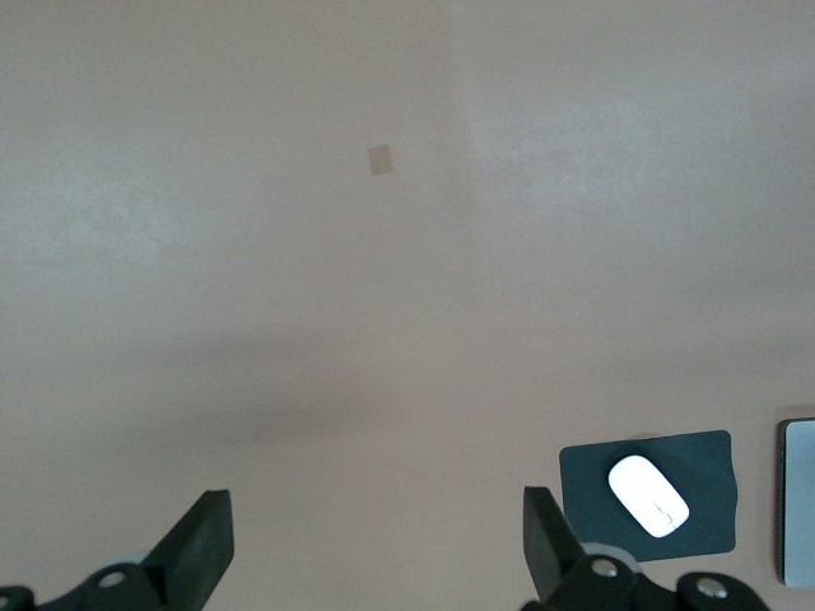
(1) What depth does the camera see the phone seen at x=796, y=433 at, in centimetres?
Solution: 57.6
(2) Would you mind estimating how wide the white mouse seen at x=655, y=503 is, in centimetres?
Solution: 5.7
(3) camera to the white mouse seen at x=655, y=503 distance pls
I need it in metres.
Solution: 0.578
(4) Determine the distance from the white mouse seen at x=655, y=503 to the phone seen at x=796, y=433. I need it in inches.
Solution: 7.3
